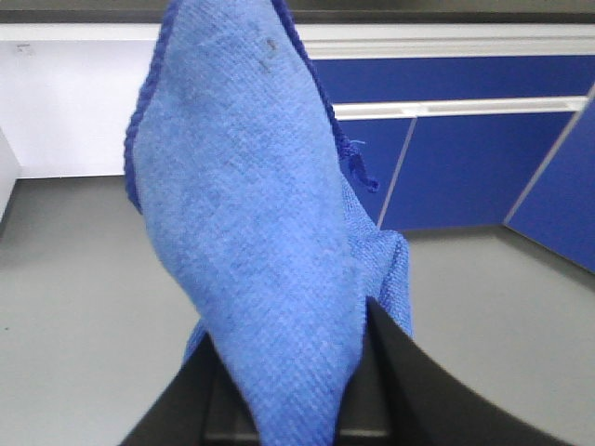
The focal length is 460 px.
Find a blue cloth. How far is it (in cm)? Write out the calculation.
Pixel: (258, 227)
Edges: (160, 34), (343, 389)
Apparent span = √((343 − 160)² + (389 − 34)²) = 399 px
True span ≈ 8.4 cm
Distance from the camera = focal length × true span ÷ apparent span = 460 × 8.4 ÷ 399 = 9.7 cm
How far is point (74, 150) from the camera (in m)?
1.39
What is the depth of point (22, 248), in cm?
128.8
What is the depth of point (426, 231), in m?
1.42
